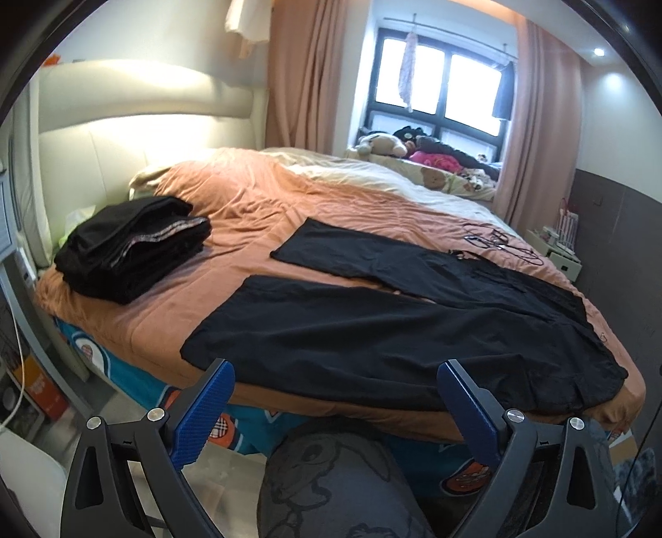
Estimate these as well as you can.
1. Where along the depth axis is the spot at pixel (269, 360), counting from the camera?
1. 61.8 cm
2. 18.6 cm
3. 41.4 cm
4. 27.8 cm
4
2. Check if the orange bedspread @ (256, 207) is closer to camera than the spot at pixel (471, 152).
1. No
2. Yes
2
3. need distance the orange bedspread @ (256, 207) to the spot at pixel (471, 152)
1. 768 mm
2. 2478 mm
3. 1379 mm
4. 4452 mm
2
